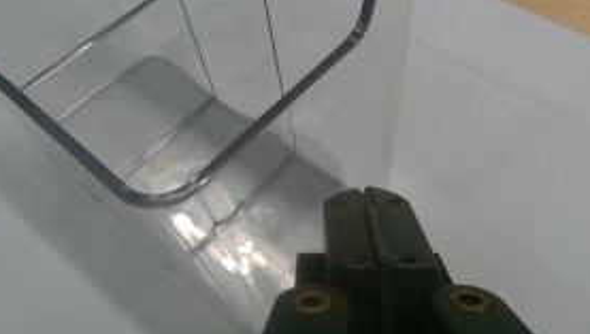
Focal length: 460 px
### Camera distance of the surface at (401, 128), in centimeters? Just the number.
16.9

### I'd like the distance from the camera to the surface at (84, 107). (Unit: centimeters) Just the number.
19.3

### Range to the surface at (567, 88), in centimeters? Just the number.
17.2

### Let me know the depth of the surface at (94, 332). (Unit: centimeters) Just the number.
13.9

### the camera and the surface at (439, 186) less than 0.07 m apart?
no

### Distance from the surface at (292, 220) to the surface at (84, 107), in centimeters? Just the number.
10.1

